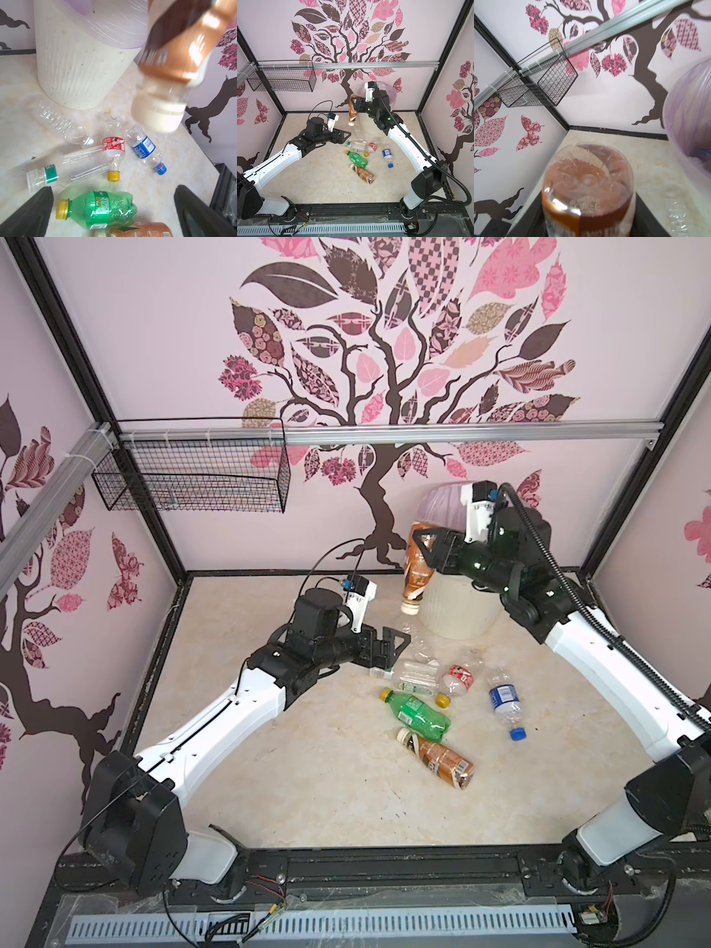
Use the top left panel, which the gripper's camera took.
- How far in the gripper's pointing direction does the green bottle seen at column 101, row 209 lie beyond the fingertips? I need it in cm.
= 10
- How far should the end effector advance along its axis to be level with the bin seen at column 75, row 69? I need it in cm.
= 23
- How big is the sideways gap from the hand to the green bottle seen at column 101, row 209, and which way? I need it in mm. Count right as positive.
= -20
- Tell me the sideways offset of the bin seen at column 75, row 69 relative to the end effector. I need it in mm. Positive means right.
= -72
